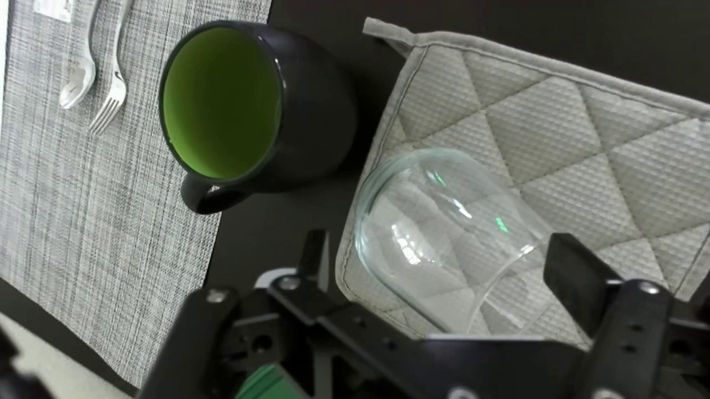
depth from camera for the point at <561, 134>
Report lengths in centimetres. Leave out the unit.
24.6
Looking from the camera, how much further away is the point at <15, 154> than the point at <436, 291>, in centimetres? Leave out the unit.
20.6
Estimate the distance from the camera to the mat seen at <555, 133>. Report lengths in centimetres. Leave out the unit.
24.7
How far back from the lens is the point at <71, 354>, in centimetres? Leave out the unit.
47.7
